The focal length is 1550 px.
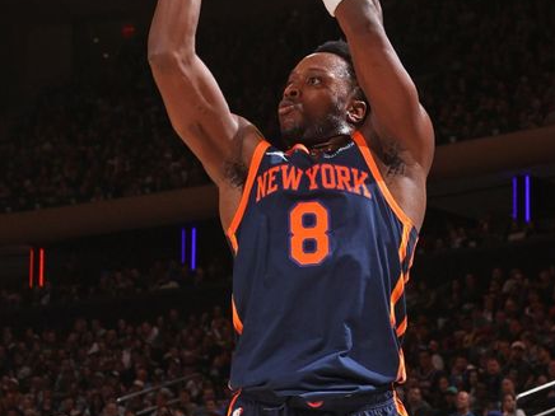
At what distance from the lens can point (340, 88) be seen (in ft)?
12.3

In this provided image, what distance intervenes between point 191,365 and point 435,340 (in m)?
3.83

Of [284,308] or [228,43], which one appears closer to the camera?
[284,308]

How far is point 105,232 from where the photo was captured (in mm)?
26964

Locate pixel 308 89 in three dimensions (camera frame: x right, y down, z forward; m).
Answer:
(0.08, -0.29, 3.74)

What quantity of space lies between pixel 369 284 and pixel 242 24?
1002 inches

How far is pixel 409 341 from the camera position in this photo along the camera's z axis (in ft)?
63.6

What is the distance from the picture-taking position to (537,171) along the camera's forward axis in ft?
75.0

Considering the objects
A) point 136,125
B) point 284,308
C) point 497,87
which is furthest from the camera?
point 136,125

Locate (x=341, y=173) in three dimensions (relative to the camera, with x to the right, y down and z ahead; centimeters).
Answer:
(15, -8, 364)

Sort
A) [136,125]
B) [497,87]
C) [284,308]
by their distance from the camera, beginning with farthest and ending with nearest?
[136,125], [497,87], [284,308]

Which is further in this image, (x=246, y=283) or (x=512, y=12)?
(x=512, y=12)

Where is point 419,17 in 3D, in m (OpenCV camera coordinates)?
(2.34, -3.15, 25.51)

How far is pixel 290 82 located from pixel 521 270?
1724 centimetres

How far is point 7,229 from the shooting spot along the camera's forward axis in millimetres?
27369

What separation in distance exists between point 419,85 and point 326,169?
20143mm

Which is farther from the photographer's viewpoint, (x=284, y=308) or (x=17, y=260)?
(x=17, y=260)

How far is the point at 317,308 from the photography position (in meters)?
3.51

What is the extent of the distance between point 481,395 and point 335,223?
12.1 metres

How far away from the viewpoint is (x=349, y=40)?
3.72 metres

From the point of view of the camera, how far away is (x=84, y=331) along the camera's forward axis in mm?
24297

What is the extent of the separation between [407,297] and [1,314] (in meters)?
8.46

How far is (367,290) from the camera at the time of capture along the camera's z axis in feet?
11.6
